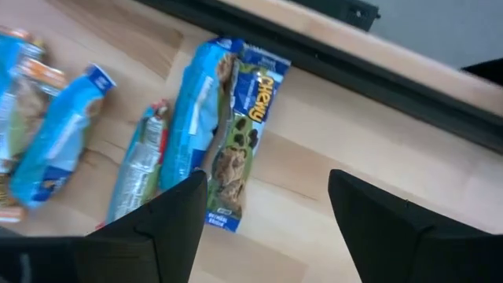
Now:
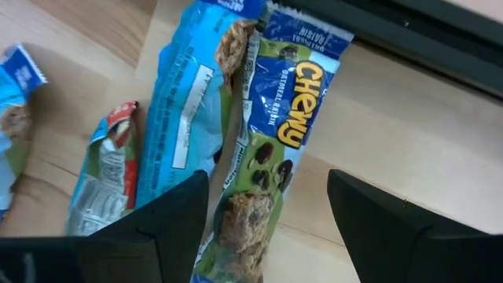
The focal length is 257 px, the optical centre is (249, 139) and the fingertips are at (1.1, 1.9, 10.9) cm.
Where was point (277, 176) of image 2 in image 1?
[248, 138]
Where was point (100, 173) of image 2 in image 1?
[145, 138]
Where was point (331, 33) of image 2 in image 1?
[279, 61]
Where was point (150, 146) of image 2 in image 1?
[176, 122]
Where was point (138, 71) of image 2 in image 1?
[168, 81]
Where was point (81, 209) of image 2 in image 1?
[130, 162]
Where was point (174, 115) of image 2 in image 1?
[191, 103]
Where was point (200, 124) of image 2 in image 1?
[205, 111]
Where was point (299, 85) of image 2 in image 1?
[261, 88]
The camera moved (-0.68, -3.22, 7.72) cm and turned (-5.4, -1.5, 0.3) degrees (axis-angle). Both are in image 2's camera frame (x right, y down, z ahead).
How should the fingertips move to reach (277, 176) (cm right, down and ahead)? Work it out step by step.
Match in image 1: (248, 138)
Lens distortion: small
Corrected for the turn = (248, 138) rotated by (5.4, 1.5, -0.3) degrees = (255, 114)
Shift in y = 114 - 176 = -62 px
Pixels from centre = 114 - 139 = -25 px
Depth = (focal length · move down - pixels from centre · move ahead) / shift = (257 · (-3.22) - (-25) · 7.72) / (-62) = (-827.54 - (-193)) / (-62) = -634.54 / (-62) = 10.2 cm
Right of the camera = (x - centre x) · depth / focal length = (277 - 249) · 10.2 / 257 = 1.1 cm
Down from the camera = (y - centre y) · depth / focal length = (176 - 139) · 10.2 / 257 = 1.5 cm
From the fingertips = (right, down, depth) - fingertips = (1.1, 1.5, 10.2) - (1.1, 1.9, 10.9) = (0.0, -0.4, -0.7) cm
Between the fingers? yes
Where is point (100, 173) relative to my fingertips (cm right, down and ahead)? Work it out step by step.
Match in image 1: (145, 138)
Lens distortion: small
Corrected for the turn = (145, 138) rotated by (5.4, 1.5, -0.3) degrees = (152, 114)
Shift in y = 114 - 173 = -59 px
Pixels from centre = 114 - 139 = -25 px
Depth = (focal length · move down - pixels from centre · move ahead) / shift = (257 · (-3.22) - (-25) · 7.72) / (-59) = (-827.54 - (-193)) / (-59) = -634.54 / (-59) = 10.8 cm
Right of the camera = (x - centre x) · depth / focal length = (100 - 249) · 10.8 / 257 = -6.3 cm
Down from the camera = (y - centre y) · depth / focal length = (173 - 139) · 10.8 / 257 = 1.4 cm
From the fingertips = (right, down, depth) - fingertips = (-6.3, 1.4, 10.8) - (1.1, 1.9, 10.9) = (-7.4, -0.5, -0.1) cm
Between the fingers? no
